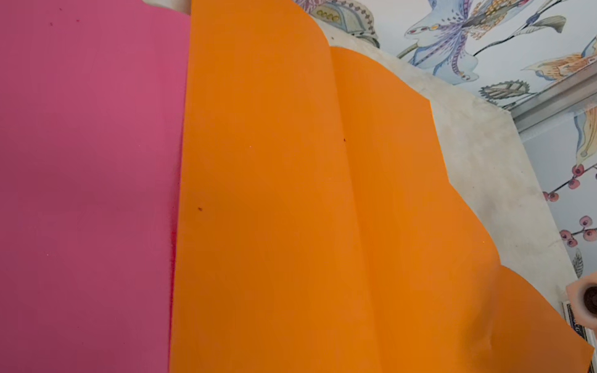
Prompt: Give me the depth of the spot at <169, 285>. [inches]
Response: 5.5 in

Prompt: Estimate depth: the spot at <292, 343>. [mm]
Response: 162 mm

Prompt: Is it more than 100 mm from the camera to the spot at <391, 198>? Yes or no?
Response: yes

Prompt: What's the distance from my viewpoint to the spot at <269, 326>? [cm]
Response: 15.7 cm

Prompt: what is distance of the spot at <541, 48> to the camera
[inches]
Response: 18.0 in

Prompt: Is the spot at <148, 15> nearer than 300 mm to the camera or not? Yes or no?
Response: yes

